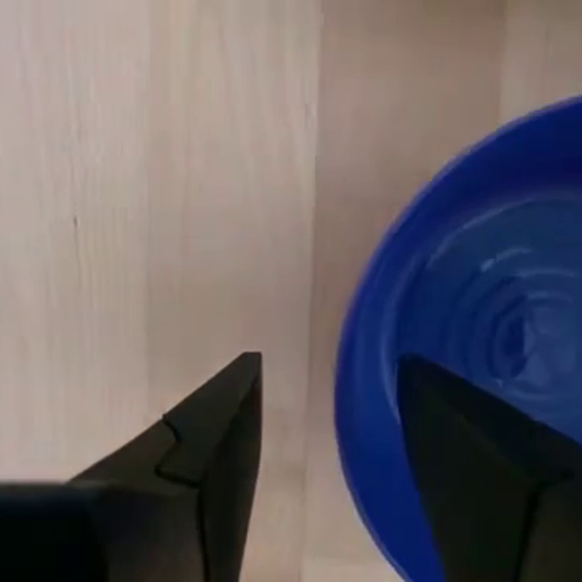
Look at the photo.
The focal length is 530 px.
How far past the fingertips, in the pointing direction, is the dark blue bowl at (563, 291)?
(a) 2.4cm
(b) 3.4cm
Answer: b
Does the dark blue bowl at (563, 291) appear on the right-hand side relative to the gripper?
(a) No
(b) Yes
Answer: b
